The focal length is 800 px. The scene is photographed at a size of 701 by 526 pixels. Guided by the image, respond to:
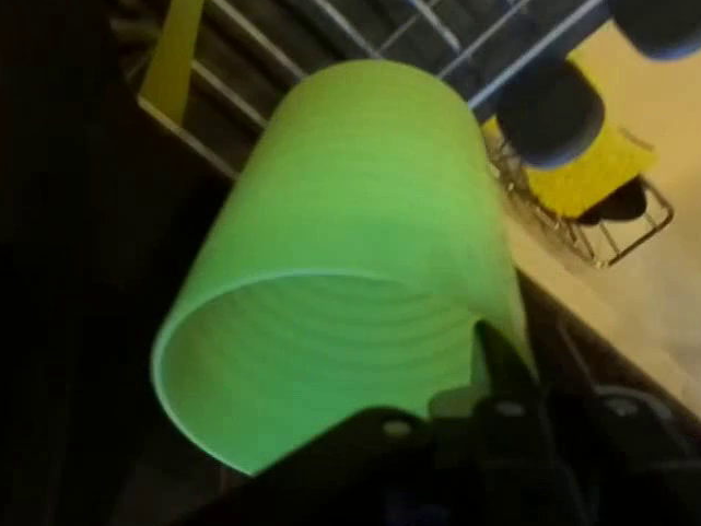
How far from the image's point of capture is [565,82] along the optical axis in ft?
1.018

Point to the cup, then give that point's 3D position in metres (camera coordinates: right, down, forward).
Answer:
(363,175), at (0.003, -0.019, 0.175)

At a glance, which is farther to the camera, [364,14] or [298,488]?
[364,14]

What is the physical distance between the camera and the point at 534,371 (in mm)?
141

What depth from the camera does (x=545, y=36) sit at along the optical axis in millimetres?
312

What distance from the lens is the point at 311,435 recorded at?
0.679 ft

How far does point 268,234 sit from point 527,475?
0.079 metres

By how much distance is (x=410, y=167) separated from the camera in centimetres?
18.0

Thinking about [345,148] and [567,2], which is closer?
[345,148]

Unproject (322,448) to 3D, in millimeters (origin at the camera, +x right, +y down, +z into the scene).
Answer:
(-4, 27, 114)

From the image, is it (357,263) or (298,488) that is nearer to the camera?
(298,488)

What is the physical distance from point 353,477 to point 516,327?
62mm

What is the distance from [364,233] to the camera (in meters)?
0.157

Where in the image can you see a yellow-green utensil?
(183,12)

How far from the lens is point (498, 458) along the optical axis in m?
0.106

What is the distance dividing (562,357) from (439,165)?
58 mm

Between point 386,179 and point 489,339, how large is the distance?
42mm

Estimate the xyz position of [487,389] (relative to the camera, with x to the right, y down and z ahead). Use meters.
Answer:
(0.024, 0.022, 0.140)

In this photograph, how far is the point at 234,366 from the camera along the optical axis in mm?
204
